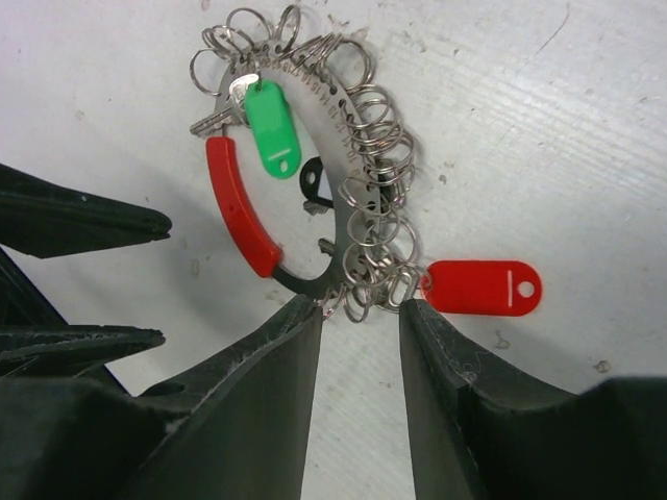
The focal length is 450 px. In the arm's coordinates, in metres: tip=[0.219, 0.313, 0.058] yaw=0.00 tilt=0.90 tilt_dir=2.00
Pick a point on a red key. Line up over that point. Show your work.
Red key: at (479, 286)
Spot straight below the gripper: (417, 283)
Offset right in the picture ≈ 0.027 m
Offset up in the picture ≈ 0.000 m
Picture right, in the arm's axes = (cos(yaw), sin(yaw)) = (cos(0.00), sin(0.00)) = (1.000, 0.000)
Picture up, in the arm's axes = (-sin(yaw), cos(yaw)) = (0.000, 1.000)
Move = offset right × picture right + offset up × picture up = 0.027 × (1.000, 0.000) + 0.000 × (0.000, 1.000) = (0.027, 0.000) m
New position = tip + move = (0.219, 0.313) + (0.027, 0.000) = (0.246, 0.313) m
Distance to move = √(0.027² + 0.000²) = 0.027 m
Already lined up (within 0.02 m)? 0.027 ≥ 0.02, so no
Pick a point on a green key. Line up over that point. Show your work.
Green key: at (268, 114)
Spot straight below the gripper: (417, 283)
Offset right in the picture ≈ -0.078 m
Offset up in the picture ≈ 0.079 m
Picture right, in the arm's axes = (cos(yaw), sin(yaw)) = (cos(0.00), sin(0.00)) = (1.000, 0.000)
Picture up, in the arm's axes = (-sin(yaw), cos(yaw)) = (0.000, 1.000)
Move = offset right × picture right + offset up × picture up = -0.078 × (1.000, 0.000) + 0.079 × (0.000, 1.000) = (-0.078, 0.079) m
New position = tip + move = (0.219, 0.313) + (-0.078, 0.079) = (0.141, 0.392) m
Distance to move = √((-0.078)² + 0.079²) = 0.111 m
Already lined up (within 0.02 m)? 0.111 ≥ 0.02, so no
